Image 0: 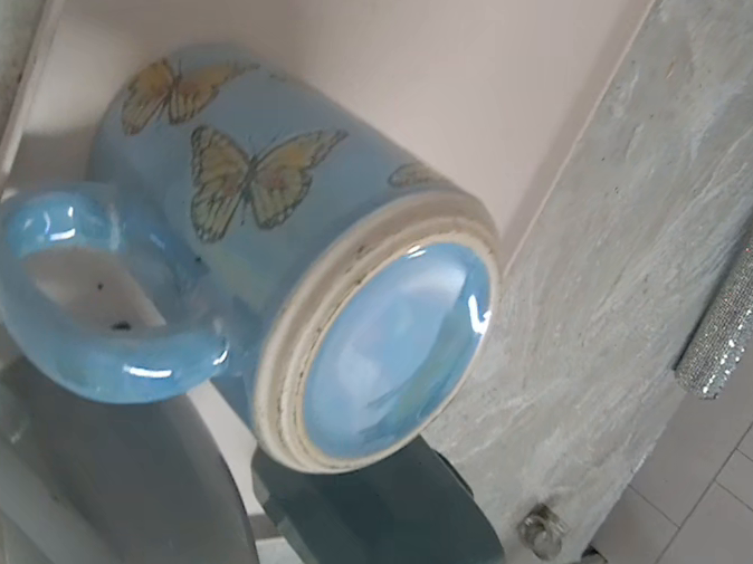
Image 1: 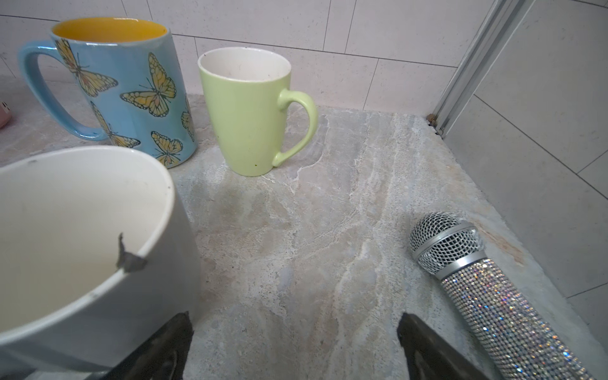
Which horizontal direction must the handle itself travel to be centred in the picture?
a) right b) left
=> a)
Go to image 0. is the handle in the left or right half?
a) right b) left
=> b)
